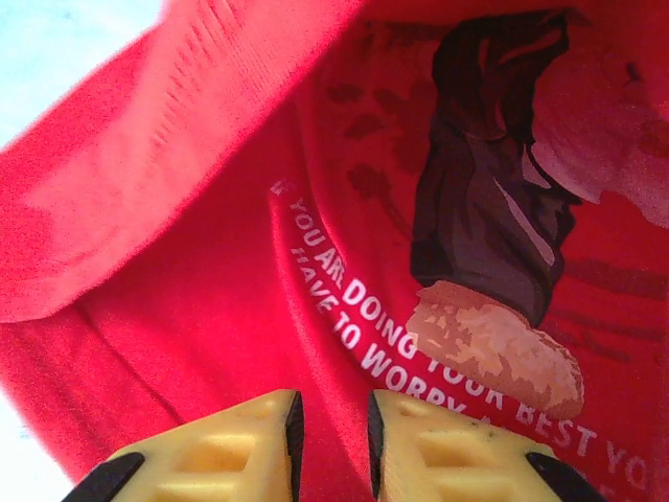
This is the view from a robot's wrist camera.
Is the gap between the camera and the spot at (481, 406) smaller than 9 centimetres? no
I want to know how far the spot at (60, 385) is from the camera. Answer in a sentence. The distance from the camera to the spot at (60, 385) is 13.7 centimetres.
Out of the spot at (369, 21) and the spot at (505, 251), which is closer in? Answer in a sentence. The nearer to the camera, of the spot at (369, 21) and the spot at (505, 251), is the spot at (505, 251).
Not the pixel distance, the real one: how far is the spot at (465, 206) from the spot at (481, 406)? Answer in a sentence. Measured point to point, the spot at (465, 206) and the spot at (481, 406) are 7.9 centimetres apart.
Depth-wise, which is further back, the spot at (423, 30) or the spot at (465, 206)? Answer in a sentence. Of the spot at (423, 30) and the spot at (465, 206), the more distant from the viewpoint is the spot at (423, 30).
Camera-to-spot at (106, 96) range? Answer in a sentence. The spot at (106, 96) lies at roughly 19.3 centimetres from the camera.
